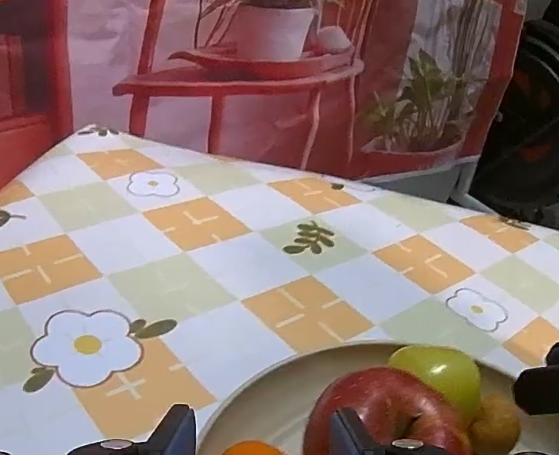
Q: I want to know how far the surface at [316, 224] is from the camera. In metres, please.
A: Roughly 0.410 metres from the viewpoint.
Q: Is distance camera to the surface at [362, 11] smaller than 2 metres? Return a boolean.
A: true
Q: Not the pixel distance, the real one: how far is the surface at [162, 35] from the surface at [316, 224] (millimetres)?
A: About 428 millimetres, straight-line.
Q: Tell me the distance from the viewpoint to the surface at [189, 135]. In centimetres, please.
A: Looks like 82.3 centimetres.
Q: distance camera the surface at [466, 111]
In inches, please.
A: Depth: 48.0 inches.
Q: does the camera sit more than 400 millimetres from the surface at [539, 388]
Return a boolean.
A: false
